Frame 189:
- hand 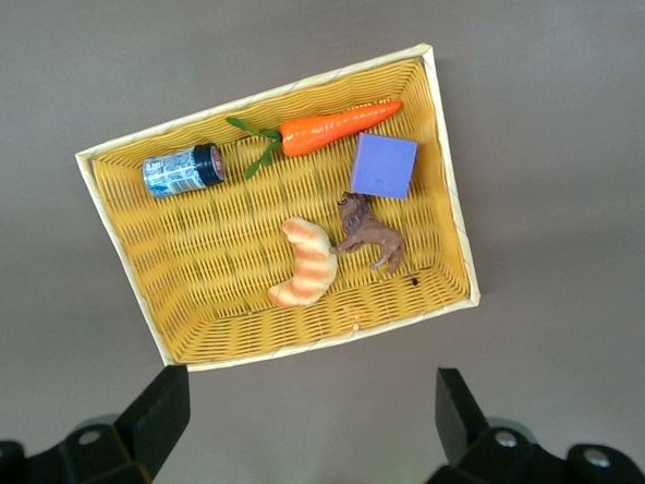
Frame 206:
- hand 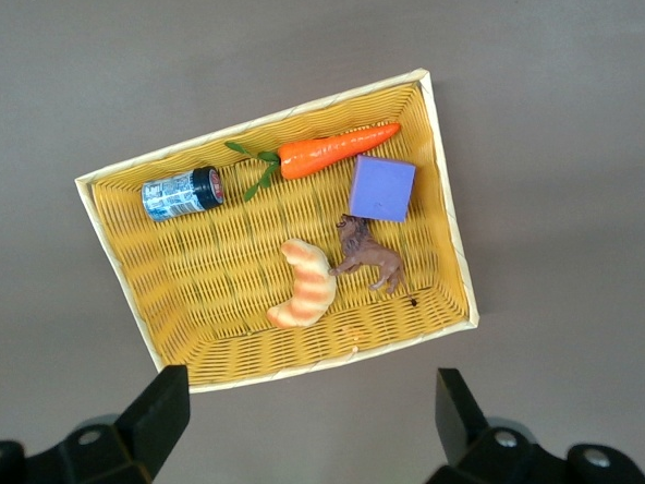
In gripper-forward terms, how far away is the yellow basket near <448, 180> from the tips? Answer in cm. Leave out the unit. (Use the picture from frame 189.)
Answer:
29.0
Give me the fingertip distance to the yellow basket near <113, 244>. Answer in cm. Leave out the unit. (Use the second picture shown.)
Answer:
39.6
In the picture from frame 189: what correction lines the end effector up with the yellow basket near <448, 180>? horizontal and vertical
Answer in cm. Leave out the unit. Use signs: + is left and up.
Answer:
[-12.3, +7.3]
